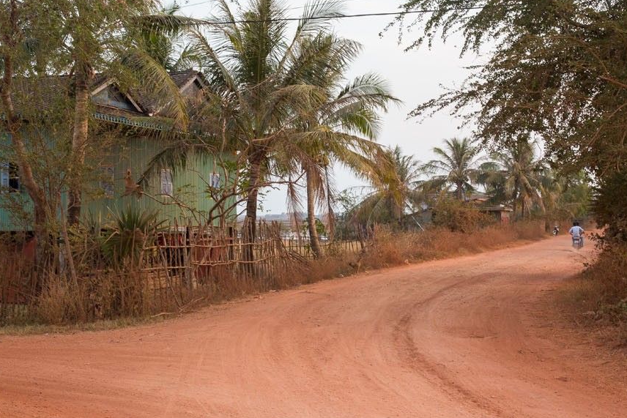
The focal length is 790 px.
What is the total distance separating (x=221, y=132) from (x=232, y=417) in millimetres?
12866

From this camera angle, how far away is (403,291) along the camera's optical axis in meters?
16.8

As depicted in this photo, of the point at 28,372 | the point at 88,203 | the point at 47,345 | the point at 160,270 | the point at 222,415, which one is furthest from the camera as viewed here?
the point at 88,203

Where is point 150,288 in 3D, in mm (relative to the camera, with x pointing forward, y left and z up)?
(14230, 2938, -1437)

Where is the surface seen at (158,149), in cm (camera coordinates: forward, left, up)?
(2040, 402, 154)

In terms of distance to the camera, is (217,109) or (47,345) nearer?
(47,345)

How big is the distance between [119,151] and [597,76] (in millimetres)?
11900

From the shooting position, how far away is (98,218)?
15.6m

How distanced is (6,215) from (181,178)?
191 inches

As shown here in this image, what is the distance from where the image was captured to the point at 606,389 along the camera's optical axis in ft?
27.1

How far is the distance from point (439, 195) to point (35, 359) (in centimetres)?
3146

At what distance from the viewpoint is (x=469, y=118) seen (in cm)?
1272

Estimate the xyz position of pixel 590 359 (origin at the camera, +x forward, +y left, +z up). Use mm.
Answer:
(9748, -3387, -1833)

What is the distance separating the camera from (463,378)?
8724mm

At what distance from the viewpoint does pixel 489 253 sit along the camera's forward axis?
104ft

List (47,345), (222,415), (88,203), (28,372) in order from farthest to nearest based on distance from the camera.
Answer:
(88,203), (47,345), (28,372), (222,415)

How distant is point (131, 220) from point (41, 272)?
179cm

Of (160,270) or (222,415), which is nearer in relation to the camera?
(222,415)

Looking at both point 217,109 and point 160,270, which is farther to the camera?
point 217,109

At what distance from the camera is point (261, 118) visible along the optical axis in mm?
19501

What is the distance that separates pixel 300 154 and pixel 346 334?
790 cm

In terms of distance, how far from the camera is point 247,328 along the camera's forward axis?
41.1 ft

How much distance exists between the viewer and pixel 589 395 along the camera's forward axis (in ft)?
26.3
